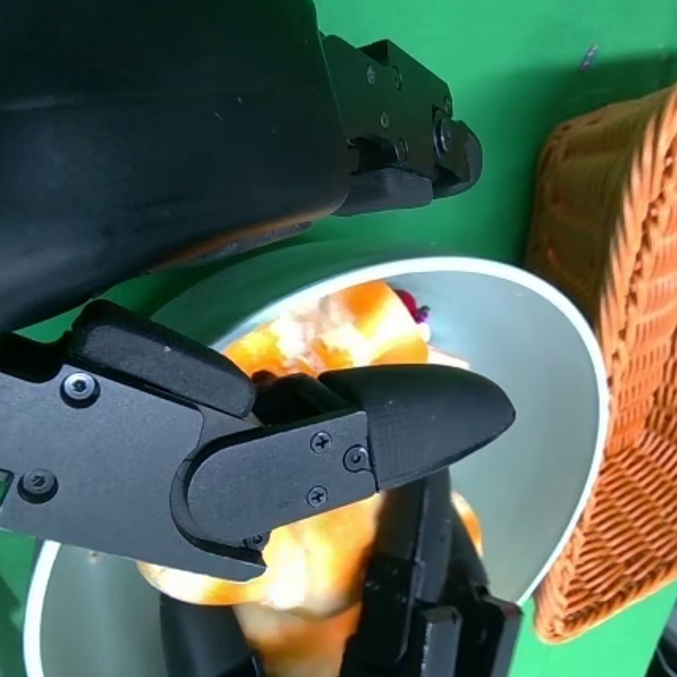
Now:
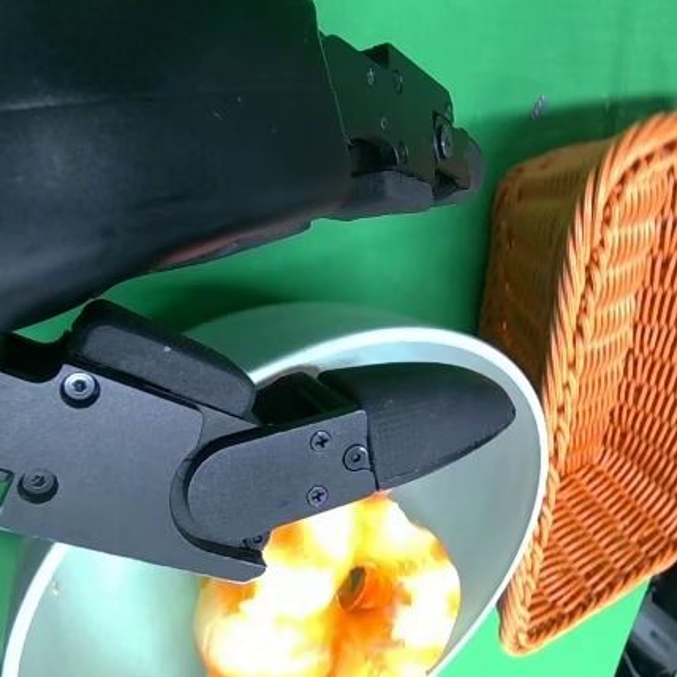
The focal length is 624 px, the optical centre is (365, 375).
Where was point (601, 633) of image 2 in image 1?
[637, 625]
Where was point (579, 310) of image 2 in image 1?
[633, 273]
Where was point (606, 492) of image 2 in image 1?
[648, 477]
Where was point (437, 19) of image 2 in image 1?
out of view
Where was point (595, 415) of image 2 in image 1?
[639, 395]
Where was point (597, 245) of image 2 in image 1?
[655, 199]
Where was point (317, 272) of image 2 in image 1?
[348, 234]
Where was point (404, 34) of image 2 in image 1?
out of view
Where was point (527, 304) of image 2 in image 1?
[573, 270]
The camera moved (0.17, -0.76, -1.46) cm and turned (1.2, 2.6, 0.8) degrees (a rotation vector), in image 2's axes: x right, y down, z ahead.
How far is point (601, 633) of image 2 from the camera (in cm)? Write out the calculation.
In image 1: (637, 625)
Lens distortion: small
Corrected for the turn = (637, 625) rotated by (-1.2, -2.6, -0.8) degrees = (610, 632)
Parallax in x = 610 − 601 = 9 px, too small to triangulate
Depth ≈ 64.3 cm
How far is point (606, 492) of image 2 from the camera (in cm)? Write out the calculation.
In image 1: (648, 477)
Lens distortion: small
Corrected for the turn = (648, 477) rotated by (-1.2, -2.6, -0.8) degrees = (617, 485)
Parallax in x = 617 − 606 = 11 px
Pixels from centre = 617 − 365 = 252 px
Depth = (focal length × move right − pixels from centre × move ahead) ÷ parallax = (624 × 0.17 − 252 × (-1.46)) ÷ 11 = (106.08 − (-367.92)) ÷ 11 = 474 ÷ 11 = 43.1 cm
